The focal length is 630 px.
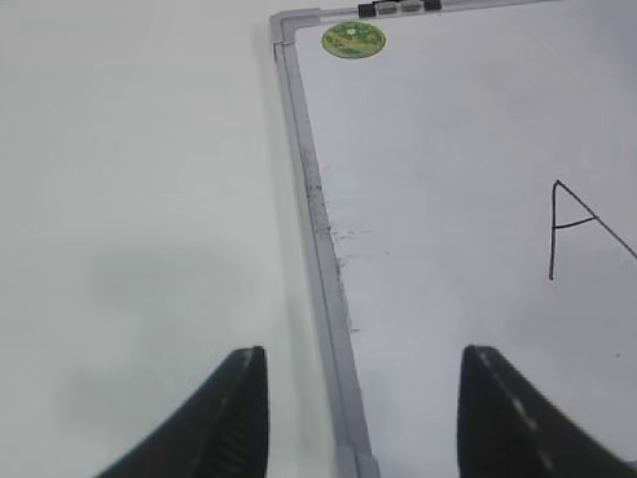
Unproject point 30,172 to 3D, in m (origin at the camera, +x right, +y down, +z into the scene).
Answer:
(-0.203, -0.047, 0.464)

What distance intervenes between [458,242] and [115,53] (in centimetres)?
34.4

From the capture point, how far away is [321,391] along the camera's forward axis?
0.35 meters

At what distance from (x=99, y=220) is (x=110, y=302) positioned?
0.07m

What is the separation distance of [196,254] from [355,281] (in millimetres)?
104

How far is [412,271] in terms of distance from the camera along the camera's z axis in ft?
1.28

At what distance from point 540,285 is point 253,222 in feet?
0.61

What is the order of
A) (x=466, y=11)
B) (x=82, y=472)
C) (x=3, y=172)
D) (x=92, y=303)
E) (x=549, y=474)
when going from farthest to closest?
(x=466, y=11)
(x=3, y=172)
(x=92, y=303)
(x=82, y=472)
(x=549, y=474)

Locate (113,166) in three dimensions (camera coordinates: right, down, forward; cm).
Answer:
(-14.6, -5.2, 46.5)

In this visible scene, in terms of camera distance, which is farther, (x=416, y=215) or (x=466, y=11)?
(x=466, y=11)

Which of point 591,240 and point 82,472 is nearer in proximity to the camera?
point 82,472

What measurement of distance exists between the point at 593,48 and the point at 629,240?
0.21m

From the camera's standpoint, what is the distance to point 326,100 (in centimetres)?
50.2

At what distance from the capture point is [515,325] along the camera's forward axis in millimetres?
363

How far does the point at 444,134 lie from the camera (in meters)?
0.47

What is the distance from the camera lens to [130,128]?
0.49m

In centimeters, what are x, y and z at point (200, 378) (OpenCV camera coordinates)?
(-6.4, 7.6, 35.5)

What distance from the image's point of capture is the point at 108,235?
42.4 centimetres

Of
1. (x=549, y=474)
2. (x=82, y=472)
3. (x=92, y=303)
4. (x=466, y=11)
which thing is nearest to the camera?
(x=549, y=474)

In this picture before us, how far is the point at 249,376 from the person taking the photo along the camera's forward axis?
10.3cm

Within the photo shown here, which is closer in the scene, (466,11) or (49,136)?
(49,136)

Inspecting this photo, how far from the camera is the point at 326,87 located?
1.677 feet

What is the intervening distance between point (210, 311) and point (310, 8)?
33.5 cm
